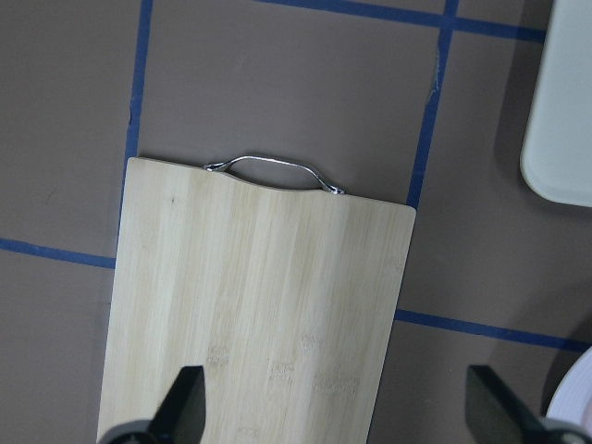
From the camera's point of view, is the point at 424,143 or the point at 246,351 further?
the point at 246,351

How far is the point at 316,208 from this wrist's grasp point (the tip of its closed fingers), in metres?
0.206

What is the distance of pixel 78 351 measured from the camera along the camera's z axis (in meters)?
0.397

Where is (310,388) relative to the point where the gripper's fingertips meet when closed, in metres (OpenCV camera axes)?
(-0.002, 0.086, 0.213)

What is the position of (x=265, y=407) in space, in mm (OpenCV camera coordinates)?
(-30, 162, 379)

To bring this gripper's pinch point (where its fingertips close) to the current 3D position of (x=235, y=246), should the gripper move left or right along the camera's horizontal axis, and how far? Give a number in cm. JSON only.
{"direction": "left", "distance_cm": 6.6}

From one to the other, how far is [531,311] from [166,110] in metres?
0.348

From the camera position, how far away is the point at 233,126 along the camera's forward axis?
357 mm

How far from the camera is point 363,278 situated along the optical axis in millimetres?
358

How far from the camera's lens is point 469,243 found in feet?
1.162

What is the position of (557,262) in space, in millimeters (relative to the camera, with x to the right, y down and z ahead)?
(212, 31, 350)

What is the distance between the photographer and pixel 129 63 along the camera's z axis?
35.7 centimetres

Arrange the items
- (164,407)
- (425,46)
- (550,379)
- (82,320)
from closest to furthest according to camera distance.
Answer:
(164,407), (425,46), (550,379), (82,320)

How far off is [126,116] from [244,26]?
0.407 feet

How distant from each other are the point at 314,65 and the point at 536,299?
0.870ft

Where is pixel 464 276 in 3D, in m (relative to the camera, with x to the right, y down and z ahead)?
(0.139, 0.044, 0.358)

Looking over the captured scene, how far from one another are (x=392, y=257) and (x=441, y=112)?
0.123m

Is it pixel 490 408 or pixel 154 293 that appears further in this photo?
pixel 154 293

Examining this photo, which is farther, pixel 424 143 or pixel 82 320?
pixel 82 320

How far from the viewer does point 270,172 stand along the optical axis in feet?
1.179

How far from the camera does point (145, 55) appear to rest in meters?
0.355

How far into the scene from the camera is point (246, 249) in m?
0.362

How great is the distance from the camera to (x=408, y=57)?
339mm

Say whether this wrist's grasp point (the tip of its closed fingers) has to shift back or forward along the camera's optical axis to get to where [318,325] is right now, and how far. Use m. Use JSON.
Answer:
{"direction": "forward", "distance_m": 0.206}

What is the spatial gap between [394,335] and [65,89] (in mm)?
351

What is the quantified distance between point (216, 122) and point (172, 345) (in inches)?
7.78

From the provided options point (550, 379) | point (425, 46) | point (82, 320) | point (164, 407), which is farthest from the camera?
point (82, 320)
